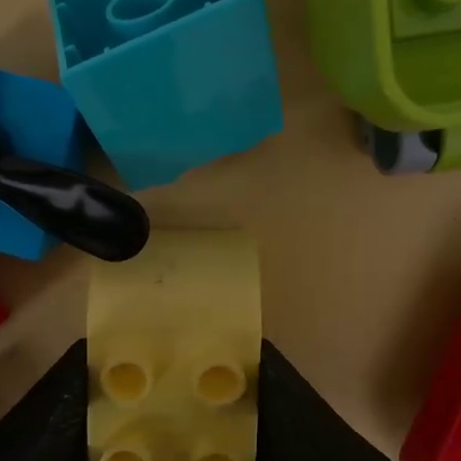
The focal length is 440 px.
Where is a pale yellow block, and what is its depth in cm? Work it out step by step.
Pixel: (174, 312)
Edges: (89, 349), (259, 349)
Apparent size = 259 - 89 = 170 px
Physical size ~ 3.0 cm
Distance = focal length * physical size / apparent size = 440 * 3.0 / 170 = 7.8 cm
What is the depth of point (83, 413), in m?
0.078
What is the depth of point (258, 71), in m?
0.072
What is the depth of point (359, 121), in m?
0.095
